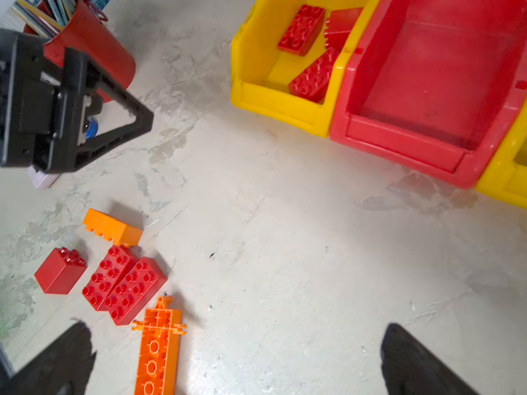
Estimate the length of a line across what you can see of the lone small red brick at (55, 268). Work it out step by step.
True size: about 4.4 cm
Edge pixels: (45, 260), (75, 283)
Size in pixels = sqrt((75 - 45)^2 + (283 - 260)^2) = 38 px
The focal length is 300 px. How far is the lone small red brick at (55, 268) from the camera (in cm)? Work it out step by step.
Distance = focal length * true size / size in pixels = 300 * 4.4 / 38 = 34.7 cm
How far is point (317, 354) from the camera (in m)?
0.258
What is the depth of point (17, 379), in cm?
7.1
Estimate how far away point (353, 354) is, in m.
0.250
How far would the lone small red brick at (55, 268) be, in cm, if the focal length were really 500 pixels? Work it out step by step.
Distance = focal length * true size / size in pixels = 500 * 4.4 / 38 = 57.9 cm
